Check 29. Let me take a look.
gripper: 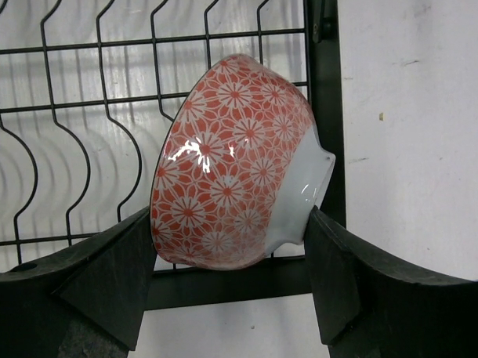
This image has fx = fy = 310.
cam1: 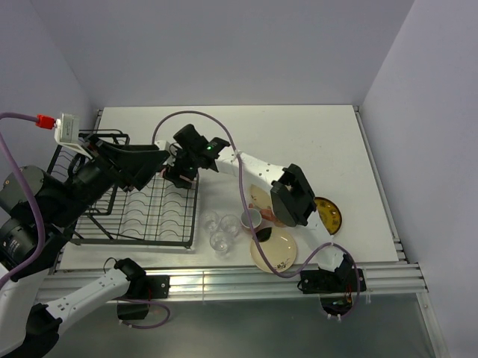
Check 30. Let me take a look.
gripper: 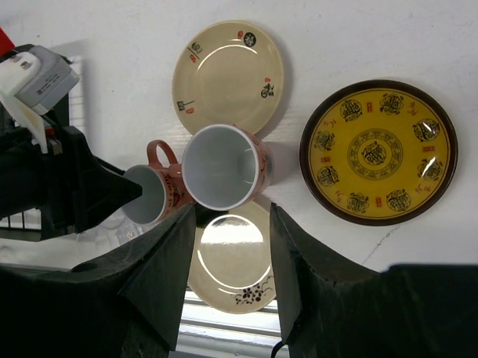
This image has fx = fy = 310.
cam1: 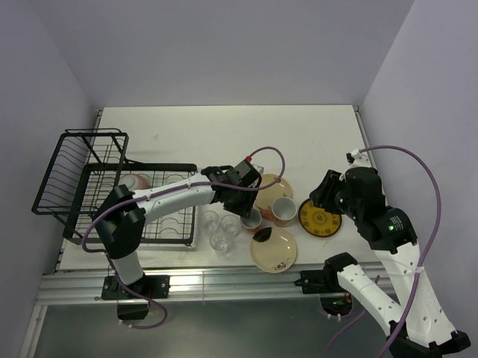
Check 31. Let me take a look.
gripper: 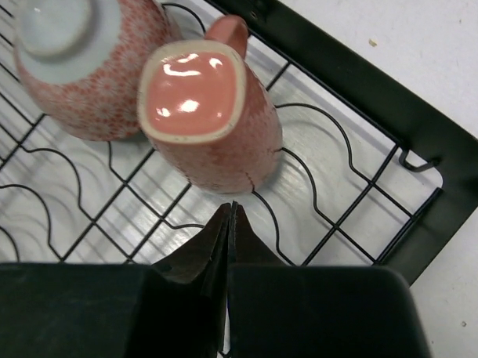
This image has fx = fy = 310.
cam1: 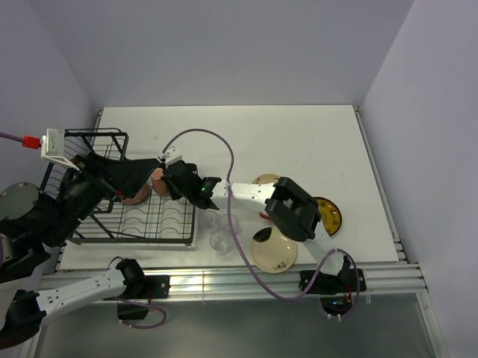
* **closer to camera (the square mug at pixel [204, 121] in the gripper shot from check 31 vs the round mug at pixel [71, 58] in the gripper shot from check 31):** The square mug.
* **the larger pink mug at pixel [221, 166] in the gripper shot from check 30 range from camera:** 35.0 centimetres.
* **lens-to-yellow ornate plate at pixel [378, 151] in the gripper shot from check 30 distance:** 32.8 centimetres.
